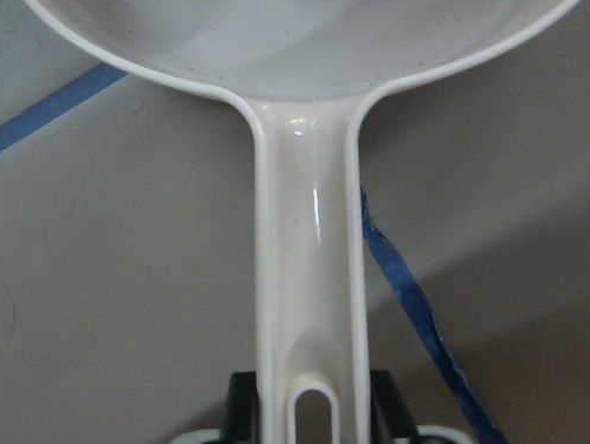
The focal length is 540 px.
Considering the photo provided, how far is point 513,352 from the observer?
0.735ft

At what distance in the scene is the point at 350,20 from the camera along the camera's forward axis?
0.216 meters

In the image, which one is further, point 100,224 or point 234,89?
point 100,224

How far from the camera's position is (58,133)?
22.8 cm

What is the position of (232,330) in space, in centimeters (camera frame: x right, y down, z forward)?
(-2.6, 4.6, 23.0)

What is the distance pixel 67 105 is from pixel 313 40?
10.8 centimetres

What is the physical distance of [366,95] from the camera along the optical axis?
0.510 ft

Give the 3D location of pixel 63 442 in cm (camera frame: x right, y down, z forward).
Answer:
(-10.1, 9.6, 23.5)

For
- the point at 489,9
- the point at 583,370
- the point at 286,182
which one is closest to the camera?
the point at 286,182

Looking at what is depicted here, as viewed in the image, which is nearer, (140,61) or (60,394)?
(140,61)

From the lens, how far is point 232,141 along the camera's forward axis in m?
0.226

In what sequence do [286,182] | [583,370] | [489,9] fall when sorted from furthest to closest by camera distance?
[583,370] > [489,9] > [286,182]

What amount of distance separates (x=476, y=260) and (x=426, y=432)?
0.367ft

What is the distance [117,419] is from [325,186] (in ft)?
0.495

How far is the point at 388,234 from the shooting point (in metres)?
0.225

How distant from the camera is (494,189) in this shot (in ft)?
0.730

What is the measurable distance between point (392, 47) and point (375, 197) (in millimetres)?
59

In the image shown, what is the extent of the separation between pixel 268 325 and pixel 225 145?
0.337 feet

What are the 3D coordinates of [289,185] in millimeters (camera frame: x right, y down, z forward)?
(-2, -10, 153)

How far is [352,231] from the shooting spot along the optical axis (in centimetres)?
14.9

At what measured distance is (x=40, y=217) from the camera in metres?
0.231

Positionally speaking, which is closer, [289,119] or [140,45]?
[289,119]

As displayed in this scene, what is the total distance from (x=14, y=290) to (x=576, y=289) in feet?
0.768
